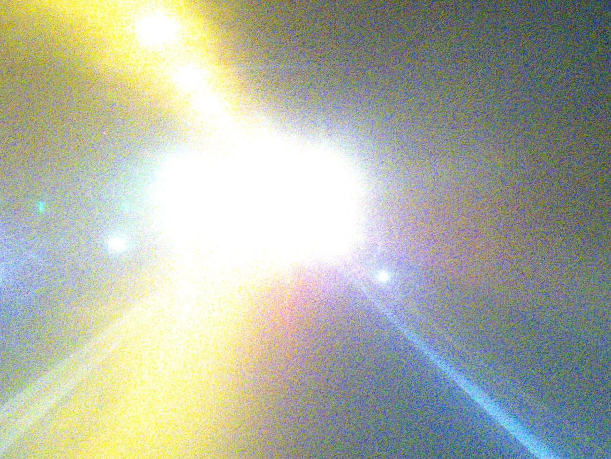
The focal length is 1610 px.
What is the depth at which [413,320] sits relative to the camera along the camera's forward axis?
2104 cm

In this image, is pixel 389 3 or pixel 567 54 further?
pixel 389 3

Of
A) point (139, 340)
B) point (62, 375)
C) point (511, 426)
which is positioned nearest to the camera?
point (511, 426)

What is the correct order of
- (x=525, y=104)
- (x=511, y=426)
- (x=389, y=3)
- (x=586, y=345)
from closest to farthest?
1. (x=511, y=426)
2. (x=586, y=345)
3. (x=525, y=104)
4. (x=389, y=3)

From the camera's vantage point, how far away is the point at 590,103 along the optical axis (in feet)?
58.8

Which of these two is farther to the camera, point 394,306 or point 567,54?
point 394,306

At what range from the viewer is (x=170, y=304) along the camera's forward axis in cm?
2412

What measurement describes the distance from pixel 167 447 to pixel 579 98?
375 inches

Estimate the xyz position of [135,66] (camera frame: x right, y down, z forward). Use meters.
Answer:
(-4.45, -4.24, 42.03)

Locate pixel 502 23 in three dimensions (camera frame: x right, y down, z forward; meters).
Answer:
(2.79, -2.90, 22.82)

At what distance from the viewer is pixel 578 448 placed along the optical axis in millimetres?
9442

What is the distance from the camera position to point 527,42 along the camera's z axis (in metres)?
21.3

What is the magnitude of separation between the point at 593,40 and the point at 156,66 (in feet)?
84.7

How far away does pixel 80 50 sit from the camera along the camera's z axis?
36.2m

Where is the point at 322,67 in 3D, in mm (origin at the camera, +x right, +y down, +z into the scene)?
(435, -4204, 41992)

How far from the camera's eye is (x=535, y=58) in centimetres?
2093

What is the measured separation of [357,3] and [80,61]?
959cm

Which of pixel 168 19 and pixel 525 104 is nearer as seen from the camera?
pixel 525 104

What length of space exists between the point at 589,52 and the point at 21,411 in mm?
8595

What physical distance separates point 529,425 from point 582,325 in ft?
20.5

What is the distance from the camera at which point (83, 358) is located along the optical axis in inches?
620

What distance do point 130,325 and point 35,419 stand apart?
9147 mm

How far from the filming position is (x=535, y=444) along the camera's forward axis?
1034 centimetres
